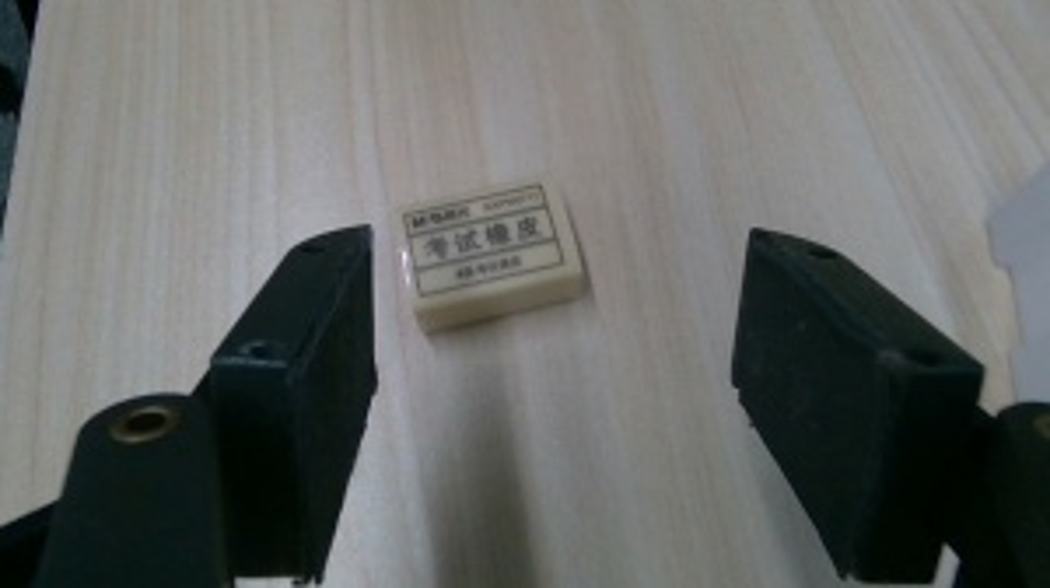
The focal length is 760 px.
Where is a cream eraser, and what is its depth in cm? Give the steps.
Location: (491, 253)
Endpoints: (403, 272), (571, 234)
Span in the image = sqrt((571 - 403)^2 + (272 - 234)^2) = 172 px
Real span ≈ 3.2 cm
Distance from the camera = focal length * real span / span in the image = 760 * 3.2 / 172 = 14.1 cm
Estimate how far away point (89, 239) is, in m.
0.163
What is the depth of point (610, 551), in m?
0.130
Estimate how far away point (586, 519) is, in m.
0.132
